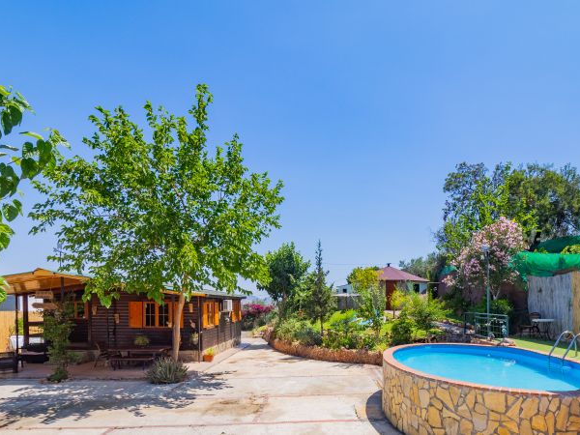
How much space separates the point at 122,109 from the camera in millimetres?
12126

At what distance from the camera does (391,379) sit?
326 inches

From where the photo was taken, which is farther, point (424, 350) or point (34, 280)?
point (34, 280)

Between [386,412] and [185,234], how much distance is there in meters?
6.76

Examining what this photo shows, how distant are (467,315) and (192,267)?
559 inches

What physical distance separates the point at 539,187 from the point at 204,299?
24.2 metres

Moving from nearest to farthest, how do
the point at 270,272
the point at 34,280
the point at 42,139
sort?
the point at 42,139 < the point at 34,280 < the point at 270,272

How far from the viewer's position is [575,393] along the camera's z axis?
5.86 metres

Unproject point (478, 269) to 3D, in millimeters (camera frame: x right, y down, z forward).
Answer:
(7922, 2170, 16999)

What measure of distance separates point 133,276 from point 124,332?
6.09 metres

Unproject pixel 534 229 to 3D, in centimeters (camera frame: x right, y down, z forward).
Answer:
(1651, 82, 2738)

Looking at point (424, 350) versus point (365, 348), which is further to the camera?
point (365, 348)

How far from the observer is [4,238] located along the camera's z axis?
93.6 inches

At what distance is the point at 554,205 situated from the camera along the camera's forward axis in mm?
28118

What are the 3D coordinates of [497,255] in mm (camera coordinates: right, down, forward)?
(8620, 1590, 16848)

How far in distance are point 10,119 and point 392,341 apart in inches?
575

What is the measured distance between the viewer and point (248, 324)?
3147 cm

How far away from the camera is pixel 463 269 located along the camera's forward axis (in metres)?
17.5

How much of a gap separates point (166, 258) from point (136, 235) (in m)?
1.23

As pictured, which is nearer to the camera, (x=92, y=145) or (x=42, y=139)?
(x=42, y=139)

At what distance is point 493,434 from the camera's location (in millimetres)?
6043

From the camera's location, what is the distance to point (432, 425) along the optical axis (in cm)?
676

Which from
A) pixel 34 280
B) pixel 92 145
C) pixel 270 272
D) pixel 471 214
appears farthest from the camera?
pixel 471 214
